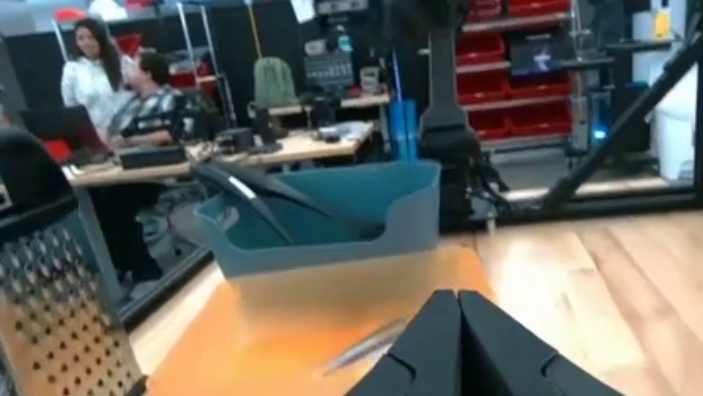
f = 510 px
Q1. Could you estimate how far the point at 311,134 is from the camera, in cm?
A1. 246.0cm.

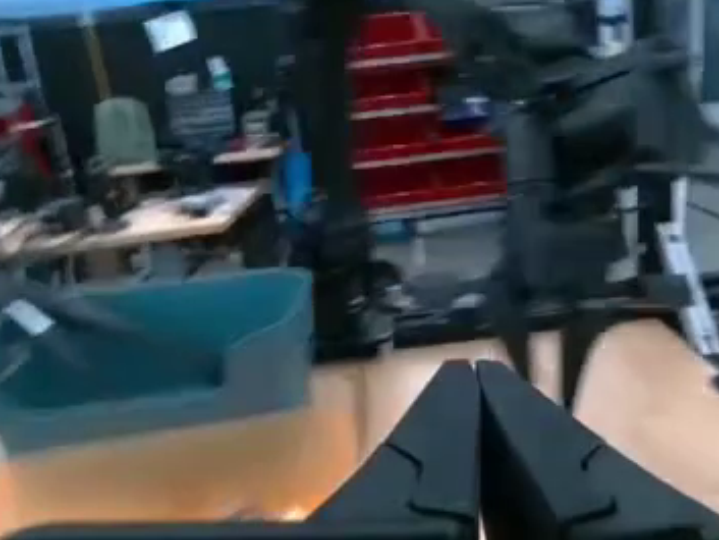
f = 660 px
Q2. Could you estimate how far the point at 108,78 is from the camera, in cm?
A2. 377.7cm.

